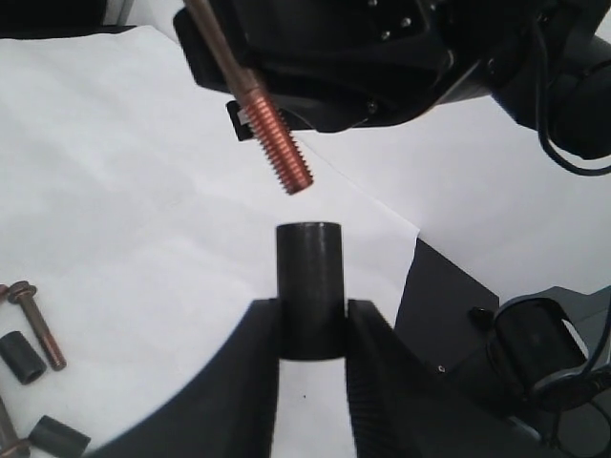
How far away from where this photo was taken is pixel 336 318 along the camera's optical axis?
11.7 centimetres

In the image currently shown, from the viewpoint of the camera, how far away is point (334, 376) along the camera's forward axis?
47.5 cm

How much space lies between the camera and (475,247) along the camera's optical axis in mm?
784

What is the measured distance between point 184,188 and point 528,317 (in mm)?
395

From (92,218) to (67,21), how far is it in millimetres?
419

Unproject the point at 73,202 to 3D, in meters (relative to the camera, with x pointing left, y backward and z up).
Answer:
(0.226, -0.463, 0.006)

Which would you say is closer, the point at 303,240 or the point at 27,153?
the point at 303,240

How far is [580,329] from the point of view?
1.396 feet

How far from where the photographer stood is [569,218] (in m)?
0.712

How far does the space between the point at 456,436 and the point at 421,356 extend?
546mm

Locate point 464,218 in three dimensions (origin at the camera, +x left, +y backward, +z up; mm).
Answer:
(-257, -769, -16)

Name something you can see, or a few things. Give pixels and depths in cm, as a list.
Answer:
- black sleeve [308, 278]: 11.7 cm

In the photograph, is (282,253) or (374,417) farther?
(282,253)

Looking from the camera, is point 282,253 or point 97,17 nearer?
point 282,253

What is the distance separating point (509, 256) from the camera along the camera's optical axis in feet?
2.521

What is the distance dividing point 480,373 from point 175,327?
0.292 metres

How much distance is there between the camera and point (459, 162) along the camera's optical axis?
2.413ft

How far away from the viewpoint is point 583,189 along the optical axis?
2.256 feet
